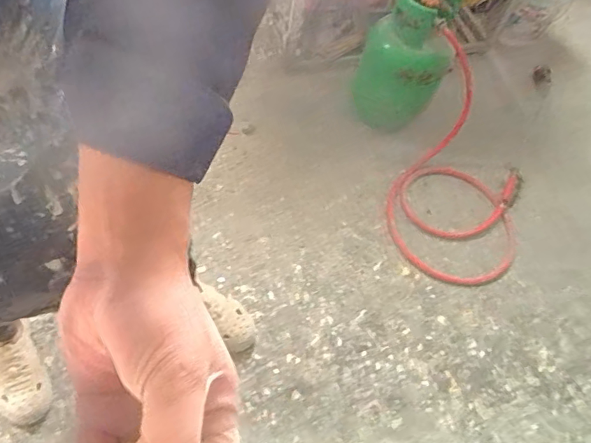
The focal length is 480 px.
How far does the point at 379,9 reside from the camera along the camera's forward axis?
188.3 centimetres

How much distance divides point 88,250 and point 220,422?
0.370 ft

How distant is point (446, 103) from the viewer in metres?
1.45

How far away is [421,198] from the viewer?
1.45 meters

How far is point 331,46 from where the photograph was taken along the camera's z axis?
6.205ft

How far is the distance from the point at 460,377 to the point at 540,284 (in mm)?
379

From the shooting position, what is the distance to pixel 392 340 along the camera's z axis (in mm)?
1198

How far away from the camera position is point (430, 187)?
147.7 centimetres

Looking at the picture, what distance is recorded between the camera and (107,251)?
0.788ft

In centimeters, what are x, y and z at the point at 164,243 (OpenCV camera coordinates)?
(-6.9, 1.1, 24.8)

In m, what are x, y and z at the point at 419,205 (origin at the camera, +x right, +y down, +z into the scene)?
(0.354, -0.047, 1.433)

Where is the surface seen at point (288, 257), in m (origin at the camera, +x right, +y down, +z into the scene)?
(-0.024, 0.096, 1.306)

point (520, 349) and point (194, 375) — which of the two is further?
point (520, 349)

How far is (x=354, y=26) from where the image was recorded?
1900 millimetres

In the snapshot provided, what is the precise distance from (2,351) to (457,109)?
4.333ft

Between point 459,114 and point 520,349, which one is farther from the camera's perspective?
point 459,114

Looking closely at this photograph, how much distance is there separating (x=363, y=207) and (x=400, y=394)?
51.3 cm

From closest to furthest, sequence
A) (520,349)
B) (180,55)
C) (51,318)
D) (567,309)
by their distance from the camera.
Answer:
(180,55)
(51,318)
(520,349)
(567,309)

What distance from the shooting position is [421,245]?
1339 millimetres

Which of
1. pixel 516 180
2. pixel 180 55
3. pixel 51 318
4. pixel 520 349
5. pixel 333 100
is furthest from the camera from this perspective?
pixel 333 100

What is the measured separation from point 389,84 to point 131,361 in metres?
1.34

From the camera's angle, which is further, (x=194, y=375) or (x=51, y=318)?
(x=51, y=318)

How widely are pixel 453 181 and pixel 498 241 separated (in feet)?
0.79
